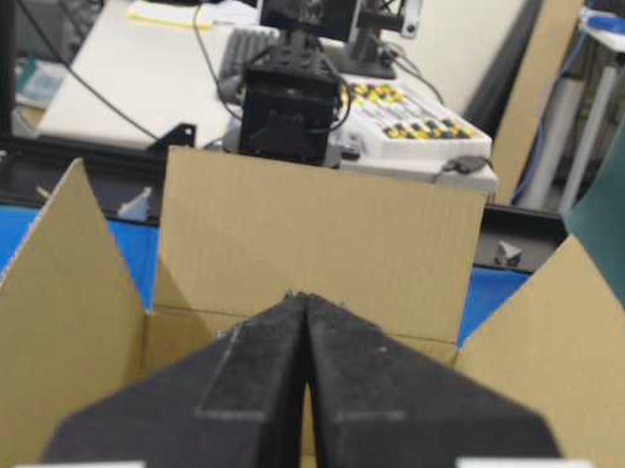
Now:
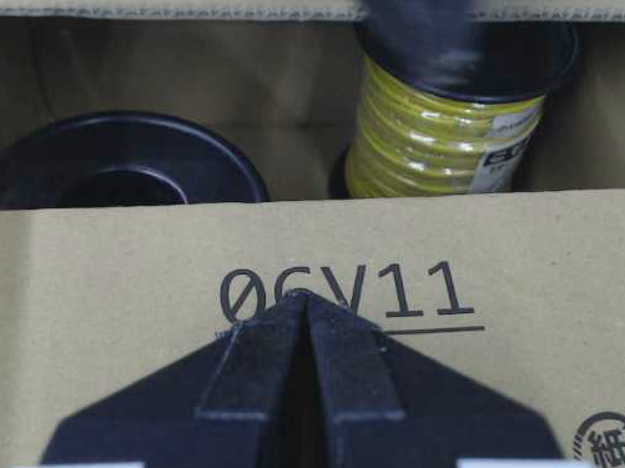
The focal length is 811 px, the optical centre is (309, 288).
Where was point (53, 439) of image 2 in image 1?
on the gripper
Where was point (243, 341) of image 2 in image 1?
on the gripper
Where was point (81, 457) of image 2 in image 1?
on the gripper
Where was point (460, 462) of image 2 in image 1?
on the gripper
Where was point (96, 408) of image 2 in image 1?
on the gripper
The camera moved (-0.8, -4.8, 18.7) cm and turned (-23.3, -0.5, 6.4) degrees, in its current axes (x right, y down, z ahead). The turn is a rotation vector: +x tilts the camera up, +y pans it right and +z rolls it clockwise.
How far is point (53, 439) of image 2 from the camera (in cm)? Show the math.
Match in image 1: it moves with the camera, so can't triangulate
Depth ~ 9.1 cm
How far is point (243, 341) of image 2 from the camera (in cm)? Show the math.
Match in image 1: it moves with the camera, so can't triangulate
Depth ~ 12.6 cm
